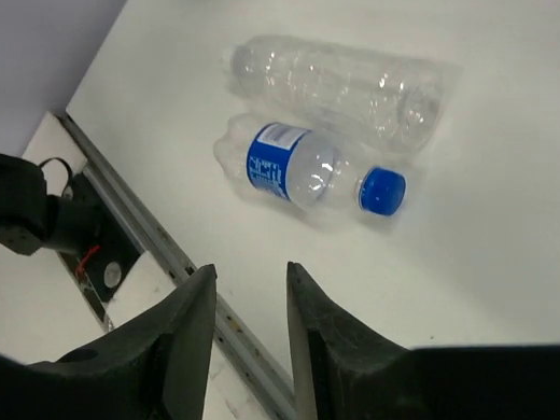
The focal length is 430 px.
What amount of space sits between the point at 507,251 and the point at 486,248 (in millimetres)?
12

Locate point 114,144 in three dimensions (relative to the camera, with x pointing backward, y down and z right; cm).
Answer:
(-55.0, -8.5, -21.6)

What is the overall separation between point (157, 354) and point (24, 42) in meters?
0.700

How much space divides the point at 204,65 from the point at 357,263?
0.300 m

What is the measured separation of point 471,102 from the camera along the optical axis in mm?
300

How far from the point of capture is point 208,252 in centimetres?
40.3

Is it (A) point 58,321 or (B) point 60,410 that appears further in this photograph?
(A) point 58,321

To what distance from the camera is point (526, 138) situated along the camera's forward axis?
274 mm

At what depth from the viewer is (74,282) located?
0.518 meters

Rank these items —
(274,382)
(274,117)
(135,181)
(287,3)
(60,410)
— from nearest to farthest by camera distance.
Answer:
(60,410) < (274,382) < (274,117) < (287,3) < (135,181)

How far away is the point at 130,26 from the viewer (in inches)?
23.92

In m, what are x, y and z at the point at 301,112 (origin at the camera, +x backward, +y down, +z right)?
(-0.382, -0.087, 0.018)

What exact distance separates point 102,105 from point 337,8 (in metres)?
0.366

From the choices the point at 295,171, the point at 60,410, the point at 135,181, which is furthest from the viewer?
the point at 135,181

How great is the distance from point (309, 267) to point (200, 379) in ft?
0.736

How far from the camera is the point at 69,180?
587mm

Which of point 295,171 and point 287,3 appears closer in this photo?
point 295,171

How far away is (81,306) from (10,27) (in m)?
0.416

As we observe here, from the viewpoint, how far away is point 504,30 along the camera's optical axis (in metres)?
0.300

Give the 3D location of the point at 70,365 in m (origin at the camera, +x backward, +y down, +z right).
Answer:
(-0.063, 0.024, -0.032)

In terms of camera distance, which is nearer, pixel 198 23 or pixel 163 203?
pixel 163 203

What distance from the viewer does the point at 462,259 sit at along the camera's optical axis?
0.276m

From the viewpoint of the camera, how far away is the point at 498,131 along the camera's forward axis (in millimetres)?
285
